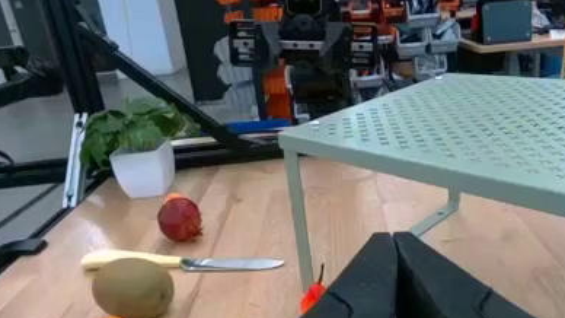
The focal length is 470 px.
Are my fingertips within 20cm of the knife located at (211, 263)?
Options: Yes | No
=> No
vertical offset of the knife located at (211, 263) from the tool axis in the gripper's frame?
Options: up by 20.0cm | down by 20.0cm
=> down by 20.0cm
